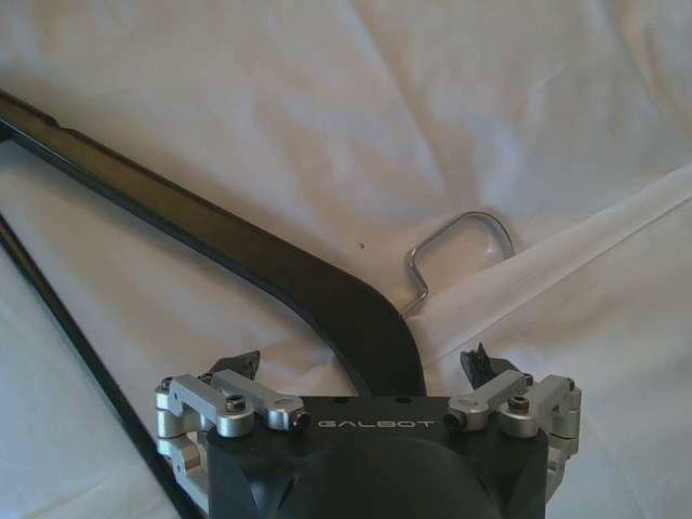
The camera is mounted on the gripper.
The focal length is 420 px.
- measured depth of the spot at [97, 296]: 0.201 m
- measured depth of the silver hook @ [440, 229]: 0.243 m
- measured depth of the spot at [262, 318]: 0.219 m
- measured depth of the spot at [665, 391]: 0.219 m
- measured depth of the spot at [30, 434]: 0.189 m
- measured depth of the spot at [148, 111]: 0.218 m
